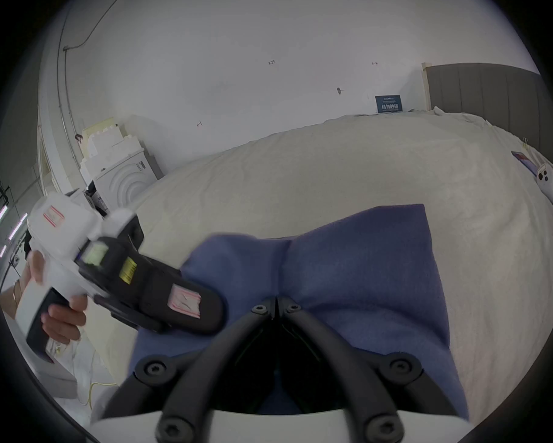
Q: Is it the spot at (328, 111) or the spot at (380, 341) that's farther from the camera? Reply in plain English.
A: It would be the spot at (328, 111).
Q: Is it the spot at (425, 164) or the spot at (345, 261) that's farther from the camera? Reply in plain English.
A: It would be the spot at (425, 164).
Q: Is it the spot at (344, 275) or the spot at (269, 83) that's farther from the camera? Reply in plain English.
A: It would be the spot at (269, 83).
Q: Determine whether the spot at (188, 247) is positioned at a distance of less than 50 cm from the camera. Reply YES or NO.
A: YES
Q: In three-dimensional space, how far apart are the spot at (269, 83) and the spot at (345, 261)? Reply in plain English.
A: Just about 113.5 cm.
